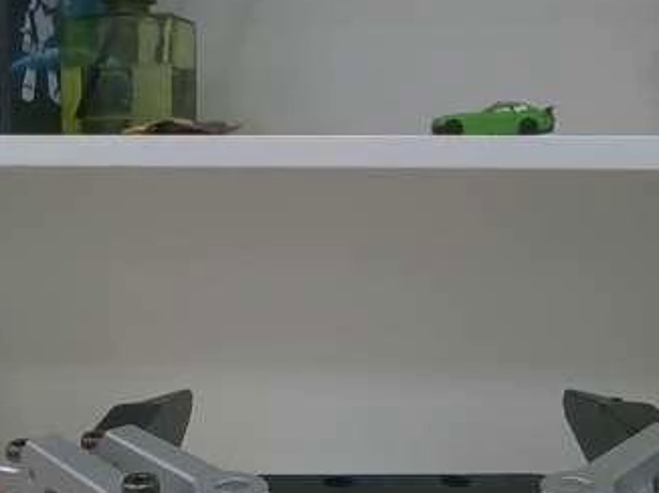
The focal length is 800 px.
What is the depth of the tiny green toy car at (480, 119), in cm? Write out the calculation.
Actual size: about 7.9 cm
Opposite edges: (435, 119), (554, 119)
Apparent size = 554 - 435 = 119 px
Distance from the camera = focal length * actual size / apparent size = 800 * 7.9 / 119 = 53.1 cm
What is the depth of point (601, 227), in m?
0.670
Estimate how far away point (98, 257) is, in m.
0.722
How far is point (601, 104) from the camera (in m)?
0.660
